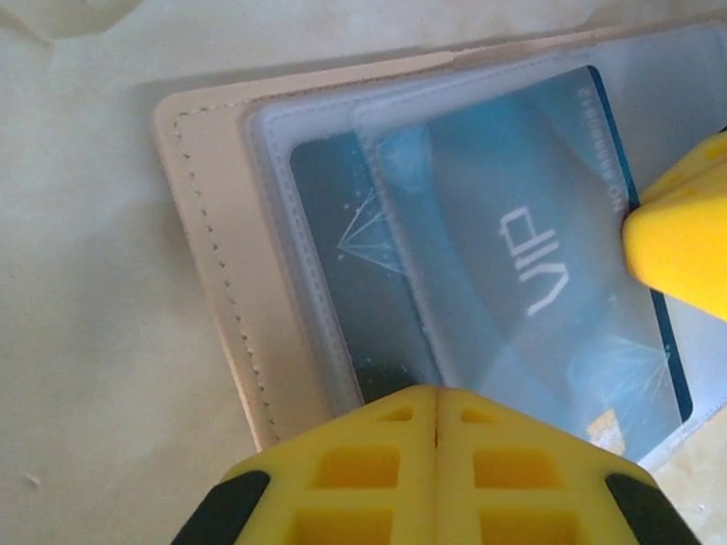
Based on this wrist cam shot, is the darker card at (338,256) left of where the TCP is now? Answer yes or no. -> yes
The blue card at (537,256): lateral and vertical shift needed to align the TCP (millimetres)? -> 21mm right, 14mm up
For a straight-on approach to the card holder at (211,282), what lateral and vertical repositioning does the gripper need first (millimetres)? -> 37mm left, 23mm up
